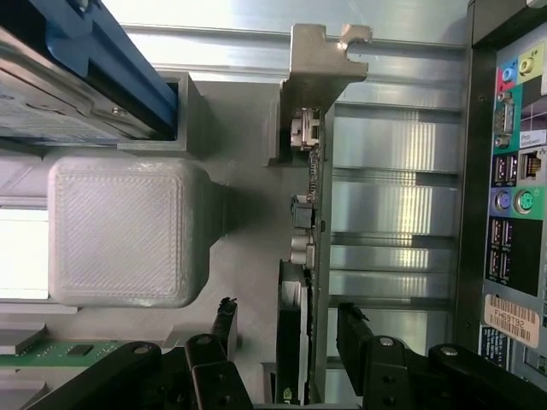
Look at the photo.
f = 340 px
Give the depth of the surface at (461, 96) relative to the camera.
A: 204 mm B: 387 mm
=> A
What's the distance from my viewpoint to the surface at (169, 119)?
A: 454 mm B: 153 mm C: 316 mm D: 220 mm
=> B
Determine the distance from the surface at (206, 158) to the surface at (101, 84).
A: 106 mm B: 69 mm
=> A
Distance between the surface at (169, 119) and the surface at (114, 63) please
A: 56 mm B: 27 mm
=> A
What's the front-to-back distance from the surface at (197, 210) to the surface at (101, 84), relative to the camera?
A: 29 mm B: 62 mm C: 13 mm
=> A
the depth at the surface at (206, 158)?
A: 373 mm B: 698 mm C: 1306 mm D: 200 mm
=> D
